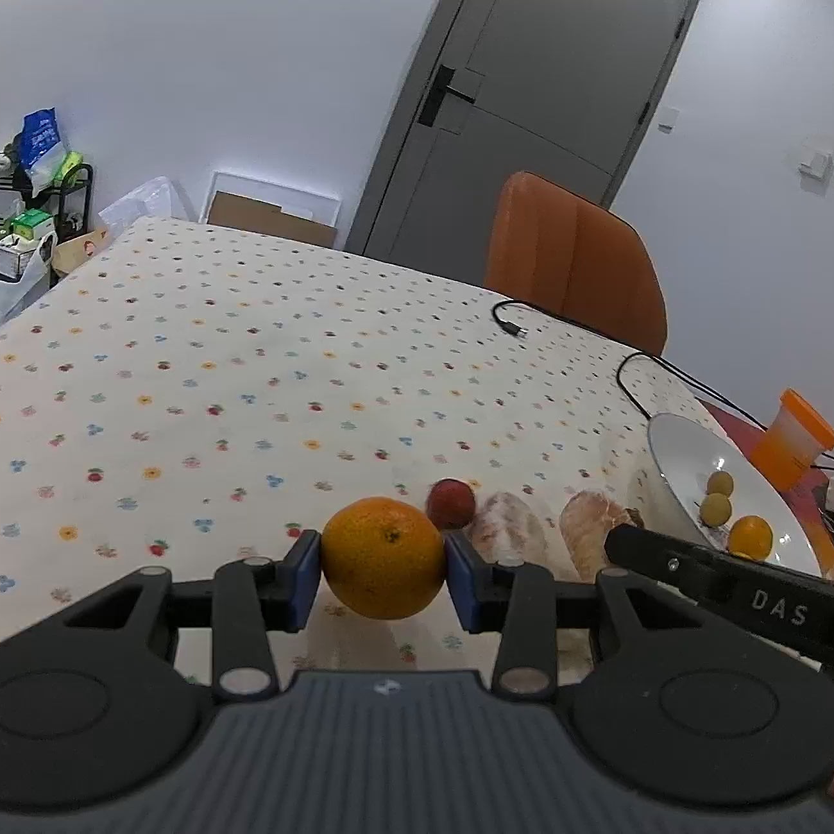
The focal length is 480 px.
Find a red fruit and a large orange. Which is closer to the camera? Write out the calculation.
Red fruit: pixel (449, 502), depth ≈ 21.0 cm
Large orange: pixel (382, 548), depth ≈ 13.0 cm
Depths: 13.0 < 21.0
Answer: large orange
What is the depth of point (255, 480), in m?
0.204
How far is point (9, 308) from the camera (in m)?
1.090
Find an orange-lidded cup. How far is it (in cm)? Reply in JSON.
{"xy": [784, 455], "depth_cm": 42.9}
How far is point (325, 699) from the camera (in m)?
0.056
